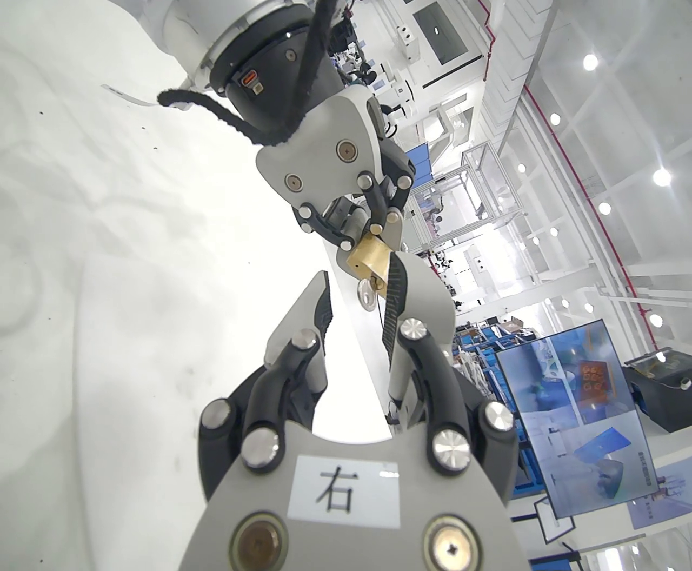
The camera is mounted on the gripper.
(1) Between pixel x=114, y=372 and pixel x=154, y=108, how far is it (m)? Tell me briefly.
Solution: From pixel x=154, y=108 to pixel x=114, y=372 it is 0.297 meters.
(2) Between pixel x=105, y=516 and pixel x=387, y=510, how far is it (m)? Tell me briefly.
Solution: From pixel x=387, y=510 to pixel x=105, y=516 it is 0.189 meters.
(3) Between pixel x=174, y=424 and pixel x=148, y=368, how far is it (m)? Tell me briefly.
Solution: From pixel x=148, y=368 to pixel x=174, y=424 it is 0.048 meters.
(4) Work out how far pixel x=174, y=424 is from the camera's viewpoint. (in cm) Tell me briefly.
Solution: From the lens, pixel x=174, y=424 is about 18.7 centimeters away.
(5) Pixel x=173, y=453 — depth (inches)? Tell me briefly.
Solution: The camera sees pixel x=173, y=453 at a depth of 7.0 inches.
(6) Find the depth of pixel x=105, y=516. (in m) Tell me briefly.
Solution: The distance between the lens and pixel x=105, y=516 is 0.125 meters.
